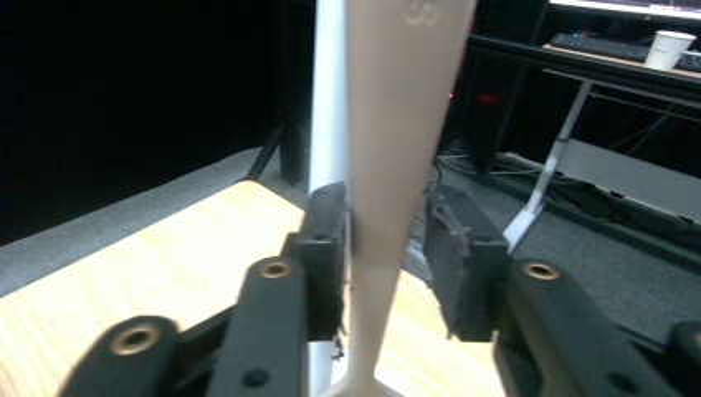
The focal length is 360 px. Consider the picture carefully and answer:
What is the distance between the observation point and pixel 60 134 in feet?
3.48

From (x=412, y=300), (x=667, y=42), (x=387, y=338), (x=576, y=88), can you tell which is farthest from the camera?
(x=576, y=88)

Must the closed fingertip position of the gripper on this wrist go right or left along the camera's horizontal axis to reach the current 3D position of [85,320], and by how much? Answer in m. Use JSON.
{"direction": "left", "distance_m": 0.311}

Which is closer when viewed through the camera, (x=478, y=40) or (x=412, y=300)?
(x=412, y=300)

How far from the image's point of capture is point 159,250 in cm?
50.0

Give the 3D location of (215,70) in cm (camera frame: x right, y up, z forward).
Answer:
(-49.7, 47.3, 132.7)

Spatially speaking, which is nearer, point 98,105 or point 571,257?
point 98,105

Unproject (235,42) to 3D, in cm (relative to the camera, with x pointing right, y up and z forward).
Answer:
(-42.7, 58.2, 133.6)

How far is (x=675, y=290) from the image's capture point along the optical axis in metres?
1.29

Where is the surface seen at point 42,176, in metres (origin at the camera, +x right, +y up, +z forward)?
(-0.929, 0.066, 1.076)

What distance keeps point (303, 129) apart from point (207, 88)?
0.42 m

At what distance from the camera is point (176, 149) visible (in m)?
1.36

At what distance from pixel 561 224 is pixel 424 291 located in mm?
1386

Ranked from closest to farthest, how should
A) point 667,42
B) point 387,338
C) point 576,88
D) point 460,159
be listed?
point 387,338 → point 667,42 → point 576,88 → point 460,159

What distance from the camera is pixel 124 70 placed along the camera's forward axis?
111.1 cm

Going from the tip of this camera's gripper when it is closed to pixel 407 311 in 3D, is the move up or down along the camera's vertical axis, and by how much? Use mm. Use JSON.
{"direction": "down", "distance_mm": 133}

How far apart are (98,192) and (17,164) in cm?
23.2

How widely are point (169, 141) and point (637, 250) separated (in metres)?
1.89

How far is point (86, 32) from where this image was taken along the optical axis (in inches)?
39.51

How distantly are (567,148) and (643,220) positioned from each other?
1.925 ft

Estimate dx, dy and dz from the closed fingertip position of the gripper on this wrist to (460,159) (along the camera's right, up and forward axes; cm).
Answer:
(60.2, 21.9, 187.5)

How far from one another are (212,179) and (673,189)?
1.78 meters

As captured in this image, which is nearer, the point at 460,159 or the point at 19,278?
the point at 19,278

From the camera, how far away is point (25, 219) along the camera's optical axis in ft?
3.58

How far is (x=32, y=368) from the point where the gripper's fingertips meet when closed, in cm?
44.3

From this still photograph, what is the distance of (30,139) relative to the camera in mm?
1017

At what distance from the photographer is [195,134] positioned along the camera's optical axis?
1391mm
